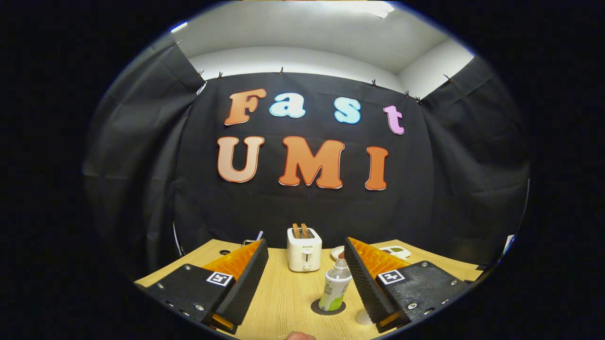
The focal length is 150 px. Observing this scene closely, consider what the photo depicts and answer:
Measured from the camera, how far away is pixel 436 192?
0.903 m

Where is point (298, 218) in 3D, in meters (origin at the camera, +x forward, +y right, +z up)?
(0.756, -0.041, -0.245)

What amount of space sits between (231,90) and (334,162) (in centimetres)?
95.0

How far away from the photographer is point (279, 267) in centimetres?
48.5

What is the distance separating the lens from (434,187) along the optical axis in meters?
0.934

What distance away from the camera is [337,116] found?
0.882 m

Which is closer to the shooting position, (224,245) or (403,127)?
(224,245)

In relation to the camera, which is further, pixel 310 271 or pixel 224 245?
pixel 224 245

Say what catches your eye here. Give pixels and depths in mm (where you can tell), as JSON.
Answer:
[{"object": "white plate", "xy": [337, 253], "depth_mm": 596}, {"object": "dark round coaster", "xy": [339, 310]}, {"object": "black cloth wall", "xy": [307, 208], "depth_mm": 767}, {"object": "white toaster", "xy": [304, 249], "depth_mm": 453}, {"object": "wooden counter", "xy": [283, 293]}]

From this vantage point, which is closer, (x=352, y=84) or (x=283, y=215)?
(x=283, y=215)

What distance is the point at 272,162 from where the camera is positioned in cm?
78.0

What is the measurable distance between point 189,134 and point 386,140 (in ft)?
4.223

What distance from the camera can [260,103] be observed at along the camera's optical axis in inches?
34.00

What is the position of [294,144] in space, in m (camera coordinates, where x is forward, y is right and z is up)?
(0.801, -0.065, 0.190)

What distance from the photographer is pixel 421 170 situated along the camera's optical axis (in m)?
0.932

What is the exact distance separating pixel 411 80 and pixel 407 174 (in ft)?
7.418

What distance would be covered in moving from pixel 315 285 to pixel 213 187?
729mm

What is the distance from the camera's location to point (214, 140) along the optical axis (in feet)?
2.576
